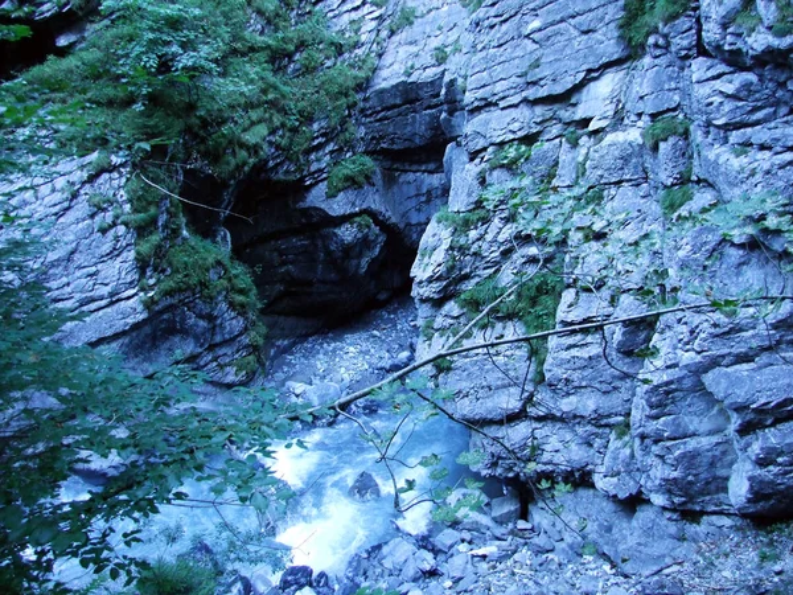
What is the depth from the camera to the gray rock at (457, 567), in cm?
557.8
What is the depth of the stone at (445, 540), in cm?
609.8
